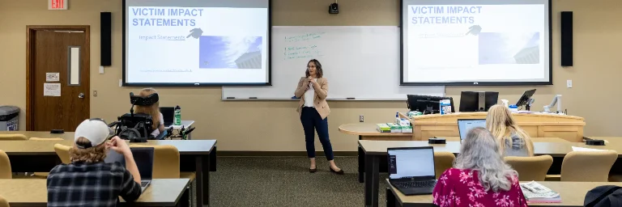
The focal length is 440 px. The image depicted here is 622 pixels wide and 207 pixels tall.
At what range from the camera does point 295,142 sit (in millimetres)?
6297

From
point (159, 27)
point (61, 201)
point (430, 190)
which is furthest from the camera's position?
point (159, 27)

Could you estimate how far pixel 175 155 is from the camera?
9.97ft

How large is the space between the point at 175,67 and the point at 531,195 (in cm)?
505

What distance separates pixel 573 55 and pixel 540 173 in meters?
4.31

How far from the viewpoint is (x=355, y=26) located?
6.16 metres

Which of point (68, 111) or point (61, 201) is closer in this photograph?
point (61, 201)

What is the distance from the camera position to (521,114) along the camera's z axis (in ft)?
15.0

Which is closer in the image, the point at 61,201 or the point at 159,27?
the point at 61,201

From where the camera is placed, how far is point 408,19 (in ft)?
20.0

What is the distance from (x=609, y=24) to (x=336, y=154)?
4.26 m

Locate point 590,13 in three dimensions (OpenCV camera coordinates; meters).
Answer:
(3.92, -1.27, 6.20)

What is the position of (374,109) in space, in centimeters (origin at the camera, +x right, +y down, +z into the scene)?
(90, 9, 623)

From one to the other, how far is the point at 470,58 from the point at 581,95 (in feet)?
5.61

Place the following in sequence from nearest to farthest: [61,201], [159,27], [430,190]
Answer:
1. [61,201]
2. [430,190]
3. [159,27]

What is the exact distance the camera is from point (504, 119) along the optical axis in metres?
2.97

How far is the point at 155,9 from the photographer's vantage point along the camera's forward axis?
606cm

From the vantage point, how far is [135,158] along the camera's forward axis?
92.7 inches

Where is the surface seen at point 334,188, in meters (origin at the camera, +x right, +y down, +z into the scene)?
(0.24, 0.87, 4.50)

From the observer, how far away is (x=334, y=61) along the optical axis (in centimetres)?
616

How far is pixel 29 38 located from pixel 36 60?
31 cm

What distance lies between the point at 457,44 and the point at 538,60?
3.80ft

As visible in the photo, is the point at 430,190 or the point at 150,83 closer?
the point at 430,190
